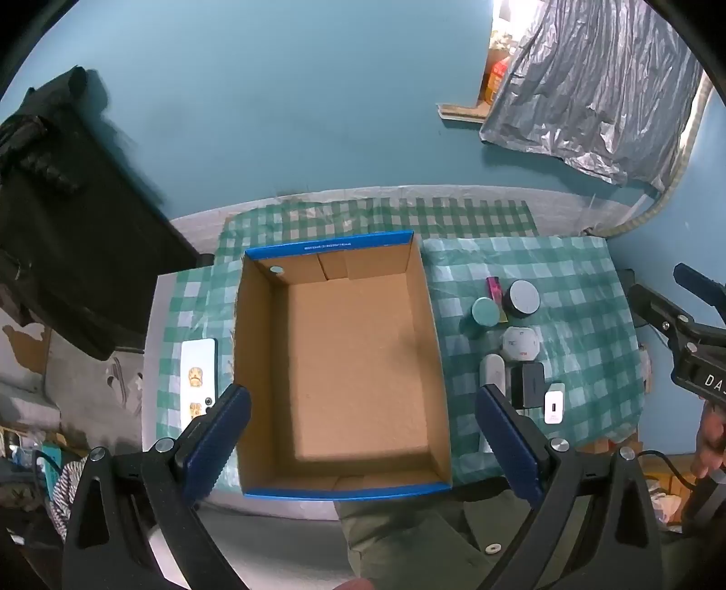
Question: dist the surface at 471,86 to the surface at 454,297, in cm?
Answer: About 56.4 centimetres

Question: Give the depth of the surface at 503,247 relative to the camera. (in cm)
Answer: About 45.1 centimetres

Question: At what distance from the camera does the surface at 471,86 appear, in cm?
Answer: About 50.1 centimetres

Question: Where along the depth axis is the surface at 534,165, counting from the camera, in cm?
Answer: About 73.3 centimetres

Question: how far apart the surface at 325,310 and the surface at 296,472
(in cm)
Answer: About 24.8 centimetres

